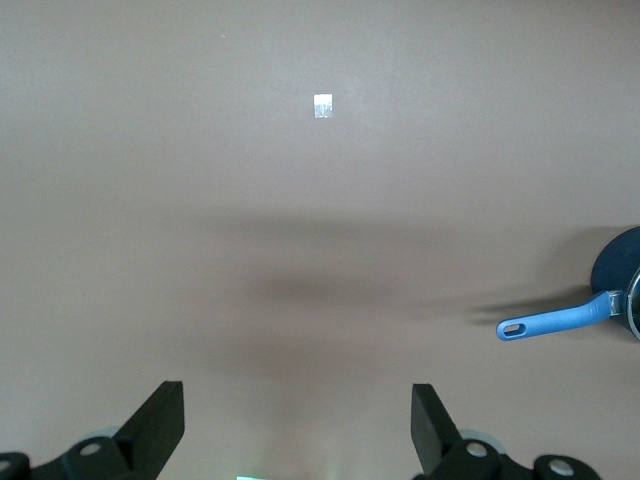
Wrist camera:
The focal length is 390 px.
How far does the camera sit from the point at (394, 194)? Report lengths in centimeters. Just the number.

55.8

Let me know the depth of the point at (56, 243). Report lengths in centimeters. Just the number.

59.6

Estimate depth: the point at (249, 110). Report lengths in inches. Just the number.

21.2

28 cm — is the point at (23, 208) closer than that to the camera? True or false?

False

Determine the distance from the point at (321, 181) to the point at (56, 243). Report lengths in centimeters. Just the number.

42.3

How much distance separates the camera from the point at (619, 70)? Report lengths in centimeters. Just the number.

50.7

